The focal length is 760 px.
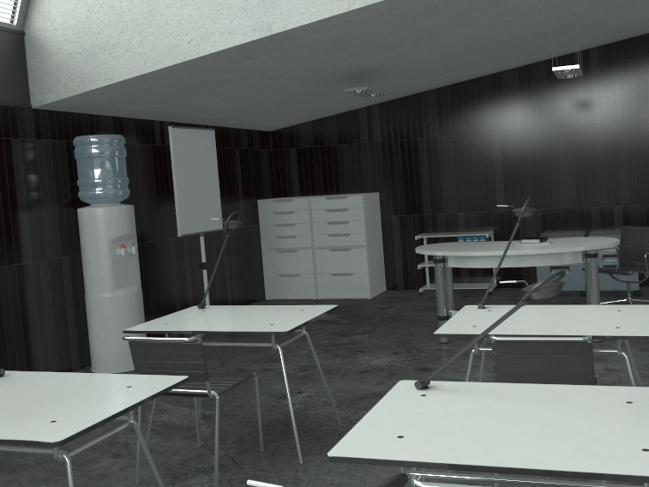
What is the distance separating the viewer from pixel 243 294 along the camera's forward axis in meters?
8.47

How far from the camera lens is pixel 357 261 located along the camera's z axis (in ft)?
27.7

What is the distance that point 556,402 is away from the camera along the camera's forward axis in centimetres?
219

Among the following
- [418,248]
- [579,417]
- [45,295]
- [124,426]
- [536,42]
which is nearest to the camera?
[579,417]

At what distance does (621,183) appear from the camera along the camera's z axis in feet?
25.9

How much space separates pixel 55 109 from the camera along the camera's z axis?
18.9 ft

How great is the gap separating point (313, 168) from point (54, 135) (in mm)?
3870

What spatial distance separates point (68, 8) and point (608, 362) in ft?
14.7

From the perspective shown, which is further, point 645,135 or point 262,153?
point 262,153

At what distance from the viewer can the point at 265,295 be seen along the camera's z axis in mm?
8992

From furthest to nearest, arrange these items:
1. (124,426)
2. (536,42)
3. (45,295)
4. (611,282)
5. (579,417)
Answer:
(611,282)
(536,42)
(45,295)
(124,426)
(579,417)

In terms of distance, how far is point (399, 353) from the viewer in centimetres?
576

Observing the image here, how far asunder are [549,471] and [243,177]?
7130 millimetres

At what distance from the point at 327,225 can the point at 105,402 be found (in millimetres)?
6057

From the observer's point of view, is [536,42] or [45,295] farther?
[536,42]

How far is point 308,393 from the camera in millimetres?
4856

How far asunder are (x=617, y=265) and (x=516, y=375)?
4.55m

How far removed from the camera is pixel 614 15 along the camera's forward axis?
639 centimetres

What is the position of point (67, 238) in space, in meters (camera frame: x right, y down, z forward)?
(-1.95, -0.04, 5.86)

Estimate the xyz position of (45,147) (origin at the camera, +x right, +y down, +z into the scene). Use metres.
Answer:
(-2.05, -0.71, 5.67)

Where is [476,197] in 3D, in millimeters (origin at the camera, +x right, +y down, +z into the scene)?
(1706, -516, 8470)

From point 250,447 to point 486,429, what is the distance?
2172 mm

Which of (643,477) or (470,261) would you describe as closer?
(643,477)
